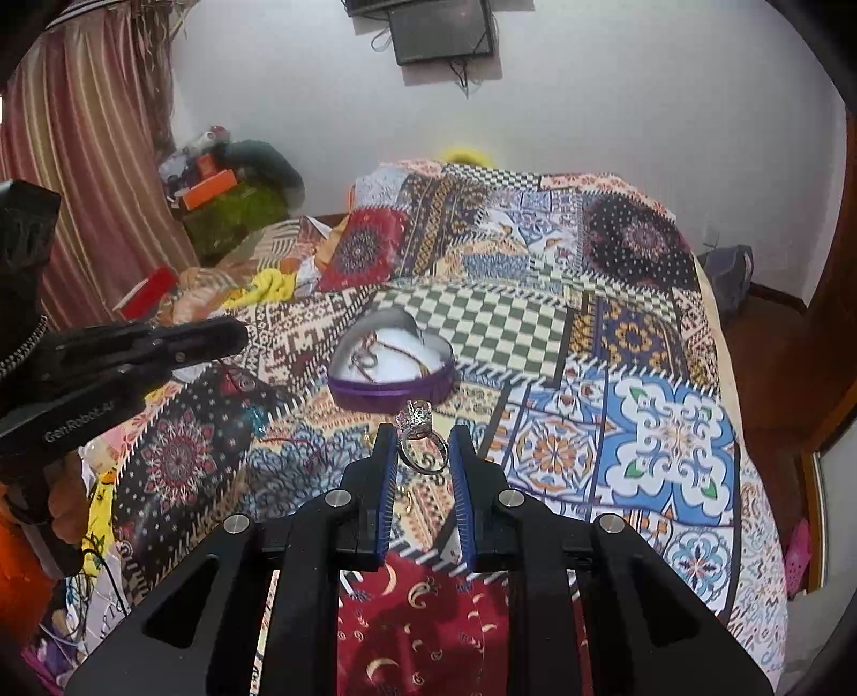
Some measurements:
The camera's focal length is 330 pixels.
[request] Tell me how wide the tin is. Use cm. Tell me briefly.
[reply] roughly 9.8 centimetres
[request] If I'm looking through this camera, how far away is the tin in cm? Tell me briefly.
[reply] Estimated at 24.3 centimetres.
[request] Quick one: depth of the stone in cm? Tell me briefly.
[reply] I'd say 15.7 centimetres.
